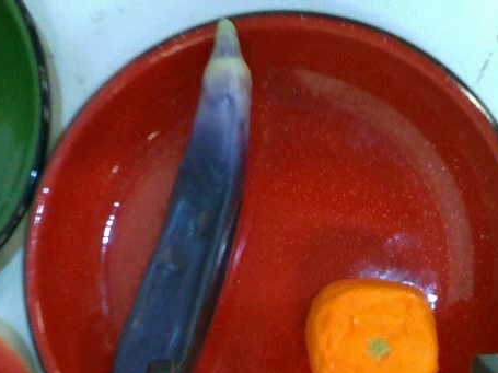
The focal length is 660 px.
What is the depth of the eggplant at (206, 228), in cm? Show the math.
True span ≈ 3.5 cm
Edges: (167, 216), (234, 237)
Span in the image = √((234 − 167)² + (237 − 216)²) = 70 px
Distance = focal length × true span / span in the image = 660 × 3.5 / 70 = 33.0 cm
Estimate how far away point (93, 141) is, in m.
0.35
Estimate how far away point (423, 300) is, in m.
0.28
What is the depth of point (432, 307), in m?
0.32
